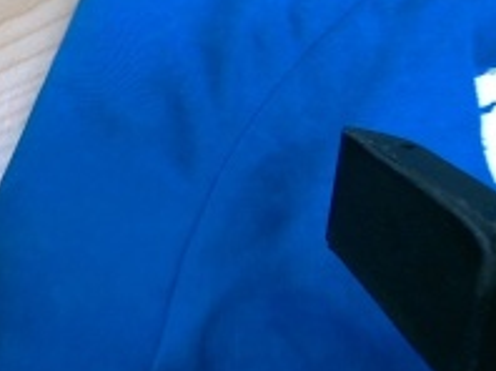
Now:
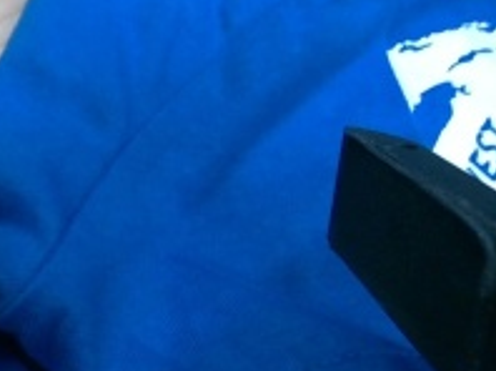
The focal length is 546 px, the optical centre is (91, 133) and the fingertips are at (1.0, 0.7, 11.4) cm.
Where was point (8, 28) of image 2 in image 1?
[62, 29]
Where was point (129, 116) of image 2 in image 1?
[187, 126]
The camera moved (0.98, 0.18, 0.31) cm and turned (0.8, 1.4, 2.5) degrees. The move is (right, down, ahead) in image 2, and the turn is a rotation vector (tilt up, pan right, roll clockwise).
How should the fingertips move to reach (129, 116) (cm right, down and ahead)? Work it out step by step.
In image 1: (187, 126)
Lens distortion: small
Corrected for the turn = (187, 126) rotated by (-0.8, -1.4, -2.5) degrees = (173, 130)
Shift in x = 173 - 129 = 44 px
Pixels from centre = 173 - 91 = 82 px
Depth = (focal length × move right - pixels from centre × move ahead) / shift = (546 × 0.98 - 82 × 0.31) / 44 = (535.08 - 25.42) / 44 = 509.66 / 44 = 11.6 cm
Right of the camera = (x - centre x) × depth / focal length = (129 - 91) × 11.6 / 546 = 0.8 cm
Down from the camera = (y - centre y) × depth / focal length = (116 - 133) × 11.6 / 546 = -0.4 cm
From the fingertips = (right, down, depth) - fingertips = (0.8, -0.4, 11.6) - (1.0, 0.7, 11.4) = (-0.2, -1.1, 0.2) cm
Between the fingers? maybe
